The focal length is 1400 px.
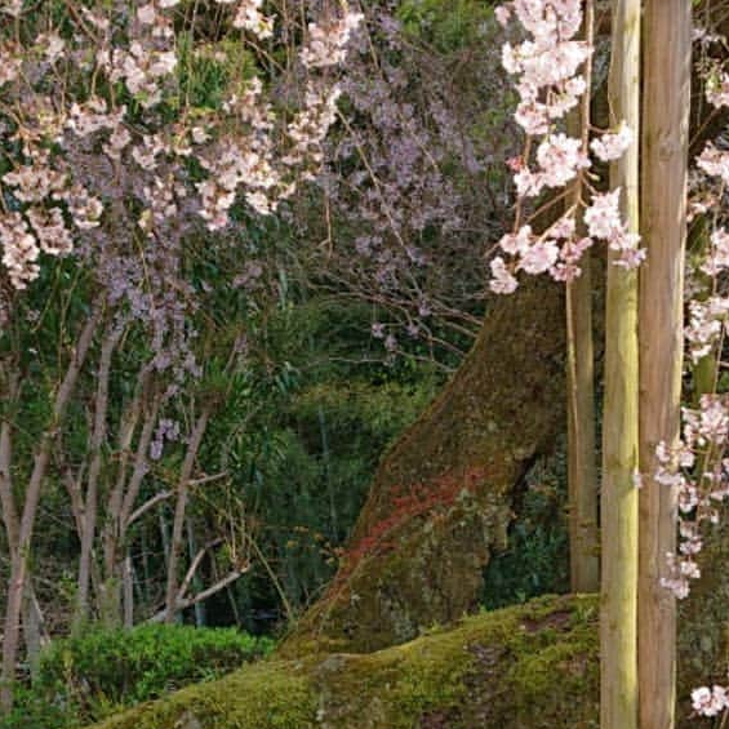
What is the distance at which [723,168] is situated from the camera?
193 centimetres

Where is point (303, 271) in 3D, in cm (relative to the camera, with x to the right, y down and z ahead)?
(-27, -41, 613)

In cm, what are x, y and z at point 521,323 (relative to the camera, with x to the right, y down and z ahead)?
(36, -10, 326)

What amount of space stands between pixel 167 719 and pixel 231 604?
173 inches

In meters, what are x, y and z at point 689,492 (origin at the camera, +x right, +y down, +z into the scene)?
(0.51, 0.20, 2.25)

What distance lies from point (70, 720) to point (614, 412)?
3244mm

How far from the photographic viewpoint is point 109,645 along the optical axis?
4.63 m

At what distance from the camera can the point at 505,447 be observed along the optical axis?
325cm

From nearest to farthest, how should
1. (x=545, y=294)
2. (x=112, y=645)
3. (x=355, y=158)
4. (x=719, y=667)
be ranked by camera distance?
(x=719, y=667), (x=545, y=294), (x=112, y=645), (x=355, y=158)

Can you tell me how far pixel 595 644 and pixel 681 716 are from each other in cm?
22

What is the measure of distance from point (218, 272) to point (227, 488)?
937 millimetres

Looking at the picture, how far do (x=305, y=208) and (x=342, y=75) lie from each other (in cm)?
59

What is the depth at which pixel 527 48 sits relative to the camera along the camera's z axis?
4.75 ft

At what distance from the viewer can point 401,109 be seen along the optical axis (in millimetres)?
6245

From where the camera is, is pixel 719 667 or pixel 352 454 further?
pixel 352 454

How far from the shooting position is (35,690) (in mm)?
4787

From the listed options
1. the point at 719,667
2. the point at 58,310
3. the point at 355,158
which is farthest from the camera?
the point at 355,158

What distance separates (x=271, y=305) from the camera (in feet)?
19.7

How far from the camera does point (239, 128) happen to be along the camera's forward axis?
2684 millimetres

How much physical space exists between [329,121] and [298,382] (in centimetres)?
390

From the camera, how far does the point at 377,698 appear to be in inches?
108

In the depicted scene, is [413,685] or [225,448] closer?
[413,685]

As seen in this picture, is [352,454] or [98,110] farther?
[352,454]
